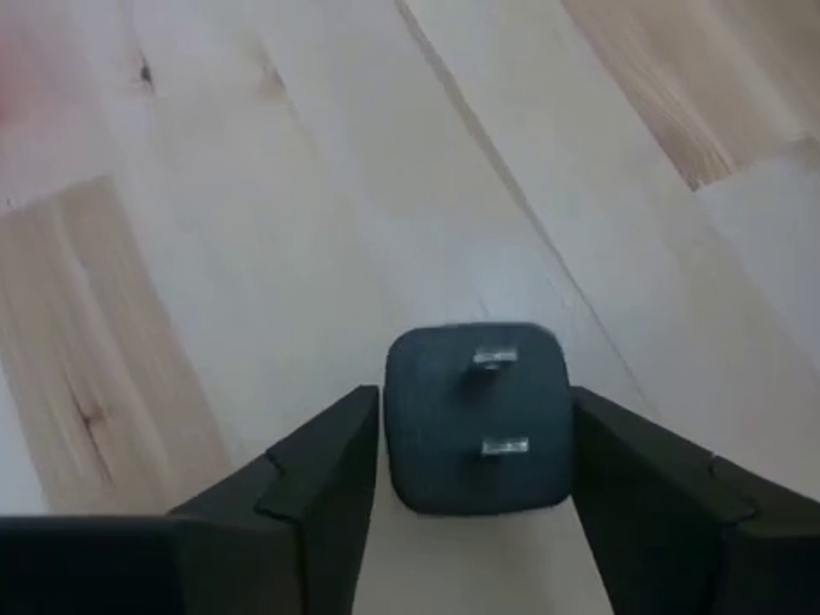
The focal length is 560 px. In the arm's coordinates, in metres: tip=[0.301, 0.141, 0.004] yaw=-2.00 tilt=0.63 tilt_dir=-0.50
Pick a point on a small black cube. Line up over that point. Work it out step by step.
Small black cube: pixel (479, 419)
Where the gripper would land: (471, 405)
Error right in the image: about -0.001 m
Error up in the image: about -0.004 m
Image right, in the arm's axes = (cos(yaw), sin(yaw)) = (cos(-2.00), sin(-2.00)) = (-0.416, -0.909)
Image up, in the arm's axes = (-sin(yaw), cos(yaw)) = (0.909, -0.416)
Move = error right * image right + error up * image up = -0.001 * (-0.416, -0.909) + (-0.004) * (0.909, -0.416) = (-0.003, 0.003) m
Target = tip + move = (0.301, 0.141) + (-0.003, 0.003) = (0.298, 0.144) m
Distance to move = sqrt((-0.003)^2 + 0.003^2) = 0.004 m
Lined up before the move (within 0.02 m)? 0.004 < 0.02, so yes
